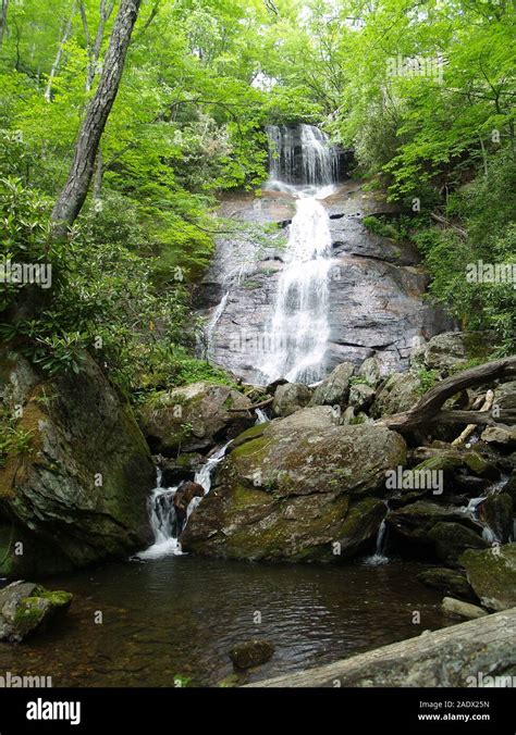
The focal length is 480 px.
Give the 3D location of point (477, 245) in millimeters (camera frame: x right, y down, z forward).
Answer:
(6586, -3677, 14273)

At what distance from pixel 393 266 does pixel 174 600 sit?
17203mm

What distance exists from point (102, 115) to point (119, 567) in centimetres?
741

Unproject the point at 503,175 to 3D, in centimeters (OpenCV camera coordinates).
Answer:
(698, -547, 1352)

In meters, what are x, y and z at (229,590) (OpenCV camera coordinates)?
(-0.40, 3.08, 6.55)

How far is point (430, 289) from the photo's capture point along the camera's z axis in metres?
18.1

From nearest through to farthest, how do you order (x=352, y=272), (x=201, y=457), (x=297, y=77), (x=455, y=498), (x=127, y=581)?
(x=127, y=581)
(x=455, y=498)
(x=201, y=457)
(x=352, y=272)
(x=297, y=77)

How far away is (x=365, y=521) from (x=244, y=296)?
13.0 m

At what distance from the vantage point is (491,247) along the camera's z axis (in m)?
13.6

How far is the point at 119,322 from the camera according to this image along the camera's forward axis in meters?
8.89

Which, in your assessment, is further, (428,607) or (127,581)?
(127,581)

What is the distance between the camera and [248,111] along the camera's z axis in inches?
466

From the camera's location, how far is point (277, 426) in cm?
998

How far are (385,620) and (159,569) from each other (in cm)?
360

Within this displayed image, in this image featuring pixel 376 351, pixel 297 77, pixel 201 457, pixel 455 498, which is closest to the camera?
pixel 455 498

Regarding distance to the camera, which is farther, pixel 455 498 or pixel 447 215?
pixel 447 215

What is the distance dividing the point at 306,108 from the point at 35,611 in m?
12.5

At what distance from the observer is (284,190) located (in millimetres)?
28078

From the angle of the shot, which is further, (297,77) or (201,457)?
(297,77)

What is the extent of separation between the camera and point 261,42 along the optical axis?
28672 mm

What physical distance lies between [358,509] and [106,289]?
230 inches

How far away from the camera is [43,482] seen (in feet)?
22.2

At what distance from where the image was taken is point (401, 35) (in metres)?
14.5
